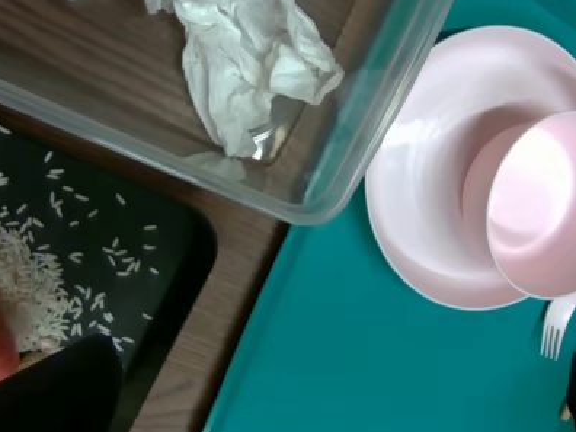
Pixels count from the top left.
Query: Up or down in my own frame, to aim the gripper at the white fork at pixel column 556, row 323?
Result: Down.
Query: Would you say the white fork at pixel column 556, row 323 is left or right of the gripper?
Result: Right.
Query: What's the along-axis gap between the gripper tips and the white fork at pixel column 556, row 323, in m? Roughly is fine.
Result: 0.21 m.
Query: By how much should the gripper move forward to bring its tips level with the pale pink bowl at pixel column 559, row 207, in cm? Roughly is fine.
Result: 24 cm.
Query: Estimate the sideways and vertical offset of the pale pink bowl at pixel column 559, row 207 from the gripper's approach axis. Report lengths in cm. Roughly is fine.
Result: 16 cm to the right, then 9 cm down.
